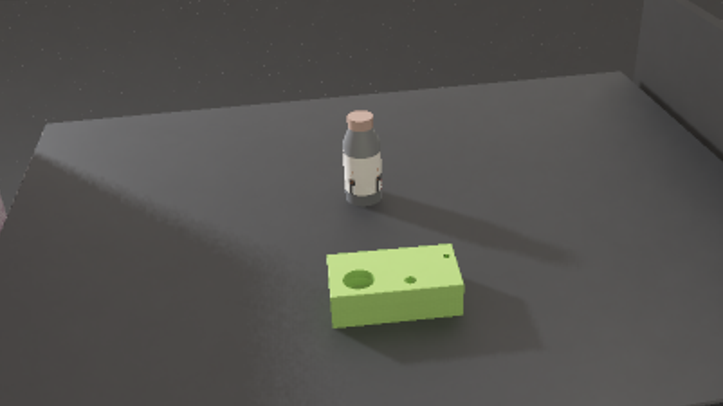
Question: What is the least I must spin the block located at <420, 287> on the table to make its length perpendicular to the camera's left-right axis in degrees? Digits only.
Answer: 87

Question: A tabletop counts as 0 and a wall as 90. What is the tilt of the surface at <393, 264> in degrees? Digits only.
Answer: 0

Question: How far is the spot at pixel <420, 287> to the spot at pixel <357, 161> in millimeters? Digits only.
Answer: 224

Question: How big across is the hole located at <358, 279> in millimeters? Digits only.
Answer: 31

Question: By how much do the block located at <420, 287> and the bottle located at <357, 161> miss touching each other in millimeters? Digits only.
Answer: 148

